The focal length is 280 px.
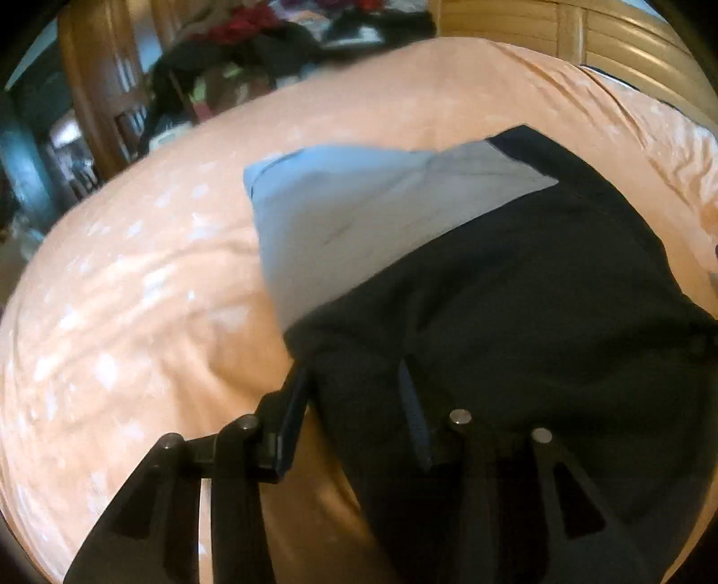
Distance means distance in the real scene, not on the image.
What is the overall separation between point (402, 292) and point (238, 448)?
10.3 centimetres

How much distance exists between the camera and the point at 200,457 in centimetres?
6.3

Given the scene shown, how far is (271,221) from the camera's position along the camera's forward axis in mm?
191

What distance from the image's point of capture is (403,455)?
0.09 meters

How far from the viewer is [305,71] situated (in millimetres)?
976

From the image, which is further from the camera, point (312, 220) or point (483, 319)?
point (312, 220)

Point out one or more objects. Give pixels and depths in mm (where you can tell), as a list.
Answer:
- pale grey-blue panel (359, 211): 178 mm
- bed (135, 292)
- black garment (516, 315)

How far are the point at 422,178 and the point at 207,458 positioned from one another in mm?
209

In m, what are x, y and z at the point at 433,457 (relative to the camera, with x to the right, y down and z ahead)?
(0.021, 0.043, 0.065)

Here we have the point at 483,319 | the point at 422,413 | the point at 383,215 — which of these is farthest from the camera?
the point at 383,215

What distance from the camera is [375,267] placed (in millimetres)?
151

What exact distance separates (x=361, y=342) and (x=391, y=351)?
0.047 ft

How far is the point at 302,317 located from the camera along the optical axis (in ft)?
0.47

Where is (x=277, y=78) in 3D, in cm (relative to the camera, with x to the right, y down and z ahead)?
(-37.4, -105.7, 96.5)

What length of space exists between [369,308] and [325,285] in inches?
1.21

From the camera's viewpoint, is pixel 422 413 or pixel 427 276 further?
pixel 427 276

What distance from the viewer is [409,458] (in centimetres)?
9.3

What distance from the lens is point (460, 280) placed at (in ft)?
0.45
